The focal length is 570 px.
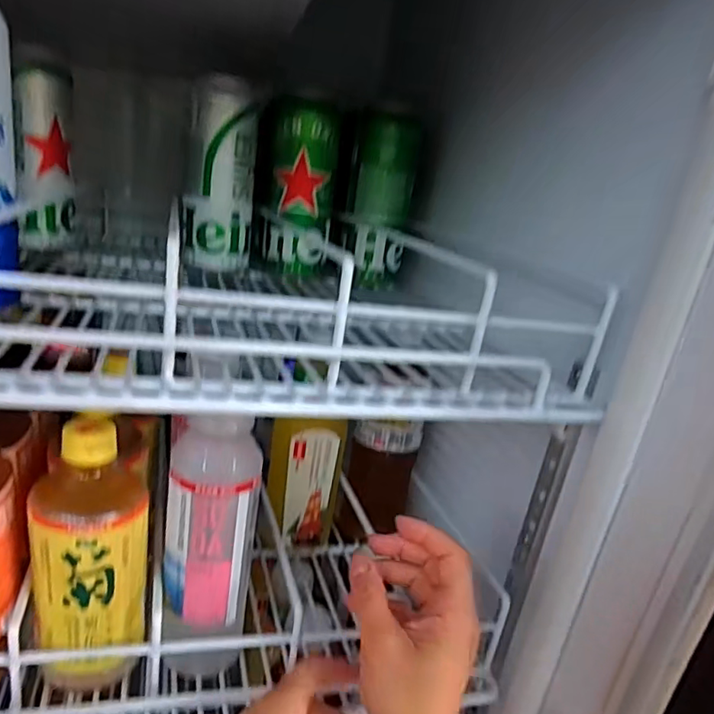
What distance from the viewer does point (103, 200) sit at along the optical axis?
67.5 centimetres

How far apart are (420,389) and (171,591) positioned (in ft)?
0.672

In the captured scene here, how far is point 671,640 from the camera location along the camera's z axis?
0.318 metres

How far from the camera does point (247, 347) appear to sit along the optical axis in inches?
11.26

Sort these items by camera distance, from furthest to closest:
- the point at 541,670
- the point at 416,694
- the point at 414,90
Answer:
the point at 414,90
the point at 541,670
the point at 416,694

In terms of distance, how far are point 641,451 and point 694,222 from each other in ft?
0.400

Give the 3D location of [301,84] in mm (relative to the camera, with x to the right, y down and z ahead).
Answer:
(-53, -251, 540)

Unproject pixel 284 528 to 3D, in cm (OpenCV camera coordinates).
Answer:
(-6.6, 15.5, 50.0)

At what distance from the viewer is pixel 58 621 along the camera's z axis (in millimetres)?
319

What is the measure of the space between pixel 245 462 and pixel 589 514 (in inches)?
8.42

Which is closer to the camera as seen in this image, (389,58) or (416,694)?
(416,694)

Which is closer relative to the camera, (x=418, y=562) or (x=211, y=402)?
(x=211, y=402)

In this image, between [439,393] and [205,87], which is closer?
[439,393]

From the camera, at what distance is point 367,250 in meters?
0.575

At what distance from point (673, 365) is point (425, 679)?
0.690 feet

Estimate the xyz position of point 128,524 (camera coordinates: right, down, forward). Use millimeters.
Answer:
(-135, 99, 319)

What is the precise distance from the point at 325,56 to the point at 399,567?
1.454ft

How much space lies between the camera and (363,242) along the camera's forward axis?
574 millimetres

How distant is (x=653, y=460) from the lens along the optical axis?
12.59 inches

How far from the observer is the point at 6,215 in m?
0.297

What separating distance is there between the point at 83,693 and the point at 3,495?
0.453 feet

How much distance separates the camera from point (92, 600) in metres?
0.318

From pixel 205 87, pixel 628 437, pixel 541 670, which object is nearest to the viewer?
pixel 628 437
